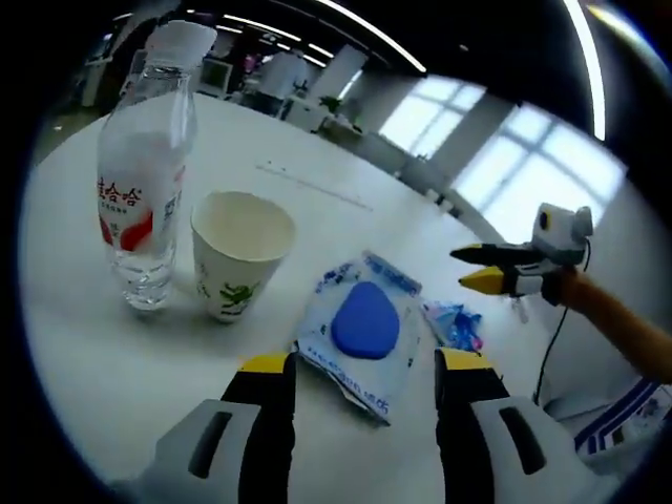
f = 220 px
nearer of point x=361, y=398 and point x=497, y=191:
Point x=361, y=398
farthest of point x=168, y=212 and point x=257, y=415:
Point x=168, y=212
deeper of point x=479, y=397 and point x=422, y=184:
Point x=422, y=184
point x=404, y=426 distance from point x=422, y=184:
249.9 centimetres
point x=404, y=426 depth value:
16.1 centimetres
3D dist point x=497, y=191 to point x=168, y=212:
280.7 centimetres
